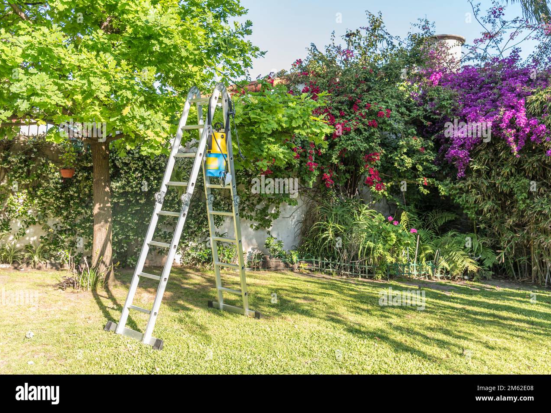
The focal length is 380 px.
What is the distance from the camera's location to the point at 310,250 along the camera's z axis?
346 inches

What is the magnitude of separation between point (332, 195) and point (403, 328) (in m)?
4.85

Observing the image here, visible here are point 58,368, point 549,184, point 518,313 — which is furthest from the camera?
point 549,184

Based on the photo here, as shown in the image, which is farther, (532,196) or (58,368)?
(532,196)

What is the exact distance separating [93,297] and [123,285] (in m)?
0.81

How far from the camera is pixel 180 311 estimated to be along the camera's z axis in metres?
5.19

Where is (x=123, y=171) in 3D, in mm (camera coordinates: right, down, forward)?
(-3053, -702, 7634)

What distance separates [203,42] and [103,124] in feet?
5.81

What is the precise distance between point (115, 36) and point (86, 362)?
14.0 feet

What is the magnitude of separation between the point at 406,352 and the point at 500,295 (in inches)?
147

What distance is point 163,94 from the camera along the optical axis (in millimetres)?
5336

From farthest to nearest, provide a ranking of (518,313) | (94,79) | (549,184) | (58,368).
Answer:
(549,184) → (518,313) → (94,79) → (58,368)

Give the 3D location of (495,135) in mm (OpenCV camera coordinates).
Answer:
(4557, -1479, 7917)

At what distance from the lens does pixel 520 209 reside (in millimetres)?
7738

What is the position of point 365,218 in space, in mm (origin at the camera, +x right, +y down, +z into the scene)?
(1998, 267, 8419)

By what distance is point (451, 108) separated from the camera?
8736 millimetres

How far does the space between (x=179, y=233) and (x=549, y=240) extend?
7.03 metres

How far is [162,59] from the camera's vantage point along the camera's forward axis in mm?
4883

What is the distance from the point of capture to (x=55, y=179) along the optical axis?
7311 mm

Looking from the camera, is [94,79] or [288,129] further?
[288,129]

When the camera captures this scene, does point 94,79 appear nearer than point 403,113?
Yes

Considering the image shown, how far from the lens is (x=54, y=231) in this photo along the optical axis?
24.4 feet

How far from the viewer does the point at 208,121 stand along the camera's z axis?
4283 mm
